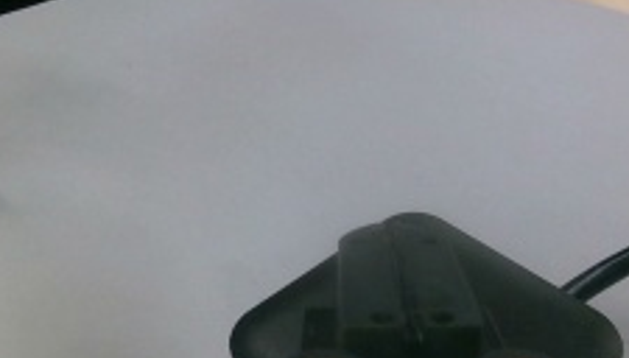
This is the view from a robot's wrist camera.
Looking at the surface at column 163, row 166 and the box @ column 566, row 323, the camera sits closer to the box @ column 566, row 323.
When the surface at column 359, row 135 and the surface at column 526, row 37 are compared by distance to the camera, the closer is the surface at column 359, row 135.
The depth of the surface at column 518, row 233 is 21.6 cm.
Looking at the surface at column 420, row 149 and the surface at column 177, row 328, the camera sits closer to the surface at column 177, row 328.
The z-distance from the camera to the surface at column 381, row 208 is 23.6 cm.
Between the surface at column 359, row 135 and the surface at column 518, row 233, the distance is 9.0 cm.
